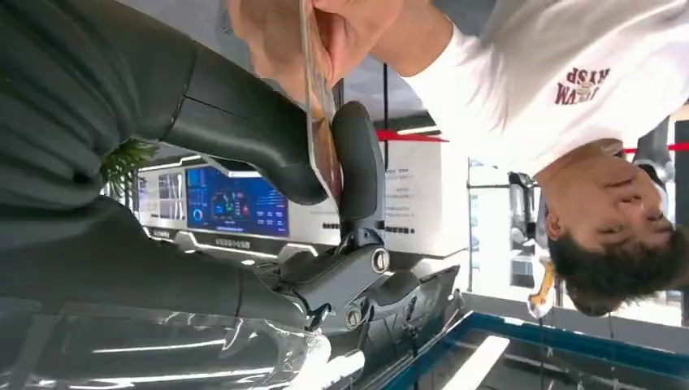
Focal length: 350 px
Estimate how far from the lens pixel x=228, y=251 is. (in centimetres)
~605.2 cm
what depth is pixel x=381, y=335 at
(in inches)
~97.2 in
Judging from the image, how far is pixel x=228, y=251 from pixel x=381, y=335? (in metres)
~4.237 m
